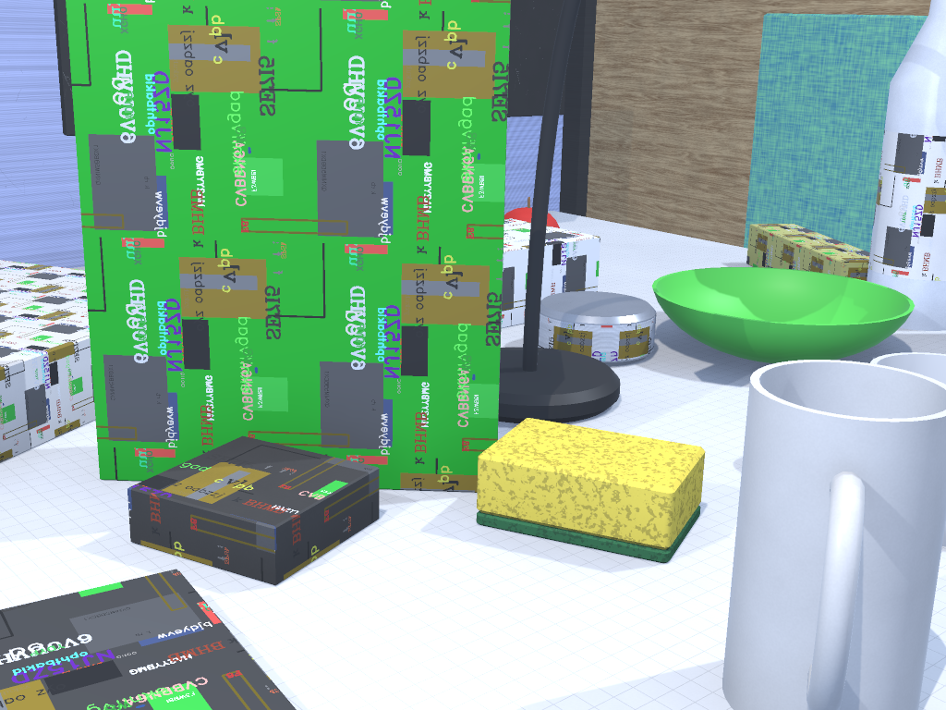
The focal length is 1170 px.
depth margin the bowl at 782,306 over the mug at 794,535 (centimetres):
54.5
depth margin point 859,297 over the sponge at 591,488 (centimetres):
37.0
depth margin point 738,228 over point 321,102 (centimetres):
321.1
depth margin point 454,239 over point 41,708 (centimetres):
18.3
